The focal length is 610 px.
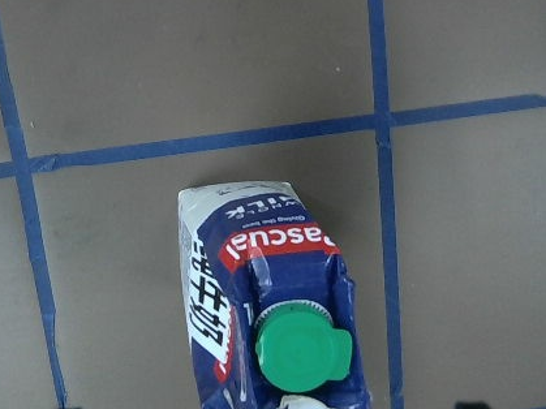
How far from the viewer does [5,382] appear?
40.3 centimetres

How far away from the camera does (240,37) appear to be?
376 millimetres

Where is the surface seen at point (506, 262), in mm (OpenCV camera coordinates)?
(163, 41, 443)

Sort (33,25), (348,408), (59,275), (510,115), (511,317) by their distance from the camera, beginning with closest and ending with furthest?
1. (348,408)
2. (33,25)
3. (59,275)
4. (510,115)
5. (511,317)

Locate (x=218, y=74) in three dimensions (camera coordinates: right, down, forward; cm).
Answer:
(-3.4, -8.2, 37.9)

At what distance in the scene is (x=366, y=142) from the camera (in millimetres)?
406

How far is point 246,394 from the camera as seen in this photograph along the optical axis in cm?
22.4

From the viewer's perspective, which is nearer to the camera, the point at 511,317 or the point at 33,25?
the point at 33,25

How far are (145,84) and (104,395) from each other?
8.55 inches

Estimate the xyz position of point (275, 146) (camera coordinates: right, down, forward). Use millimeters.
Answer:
(2, -38, 396)

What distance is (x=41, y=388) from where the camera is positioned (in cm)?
40.8

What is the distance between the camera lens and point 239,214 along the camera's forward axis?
26.5 centimetres

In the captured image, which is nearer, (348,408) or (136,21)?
(348,408)

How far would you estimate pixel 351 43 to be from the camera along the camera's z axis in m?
0.389

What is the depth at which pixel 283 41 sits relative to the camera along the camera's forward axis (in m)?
0.381

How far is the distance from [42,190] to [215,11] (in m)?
0.157

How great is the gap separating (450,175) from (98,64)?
24.2 centimetres

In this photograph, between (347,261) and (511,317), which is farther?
(511,317)

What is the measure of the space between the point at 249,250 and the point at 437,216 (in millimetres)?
225

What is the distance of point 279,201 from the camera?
0.886 feet

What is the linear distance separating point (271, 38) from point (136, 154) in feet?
0.369

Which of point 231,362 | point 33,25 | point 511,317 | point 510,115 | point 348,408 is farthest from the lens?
point 511,317

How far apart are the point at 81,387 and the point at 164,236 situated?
4.87 inches
